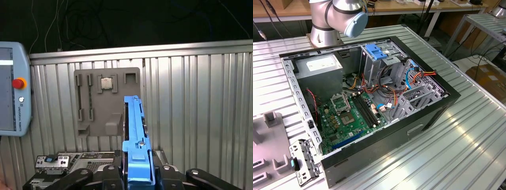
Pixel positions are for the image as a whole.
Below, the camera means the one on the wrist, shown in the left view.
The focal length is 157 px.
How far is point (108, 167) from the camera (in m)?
0.110
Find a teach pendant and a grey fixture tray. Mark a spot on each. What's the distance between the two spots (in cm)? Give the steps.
Teach pendant: pixel (12, 103), depth: about 48.9 cm
Grey fixture tray: pixel (105, 103), depth: about 50.1 cm
Difference across the image: about 29.3 cm
Depth difference = 50.1 - 48.9 = 1.2 cm
Distance = sqrt(difference across the image^2 + depth difference^2) = sqrt(29.3^2 + 1.2^2) = 29.3 cm
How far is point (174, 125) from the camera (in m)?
0.506
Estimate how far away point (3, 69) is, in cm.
47.6
